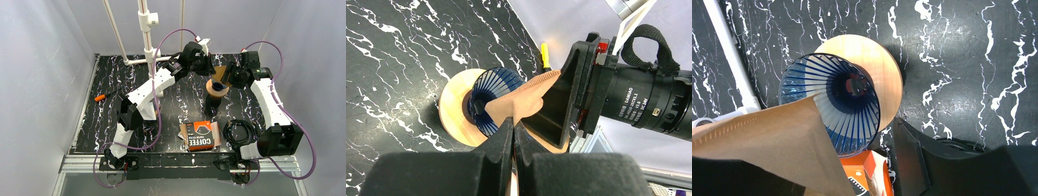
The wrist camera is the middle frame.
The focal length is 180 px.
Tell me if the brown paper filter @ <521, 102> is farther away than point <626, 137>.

No.

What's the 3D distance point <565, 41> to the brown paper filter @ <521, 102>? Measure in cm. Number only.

43.6

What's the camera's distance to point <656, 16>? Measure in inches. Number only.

14.3

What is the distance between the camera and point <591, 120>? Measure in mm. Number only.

167

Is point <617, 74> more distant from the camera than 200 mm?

No.

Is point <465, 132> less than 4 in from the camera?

No.

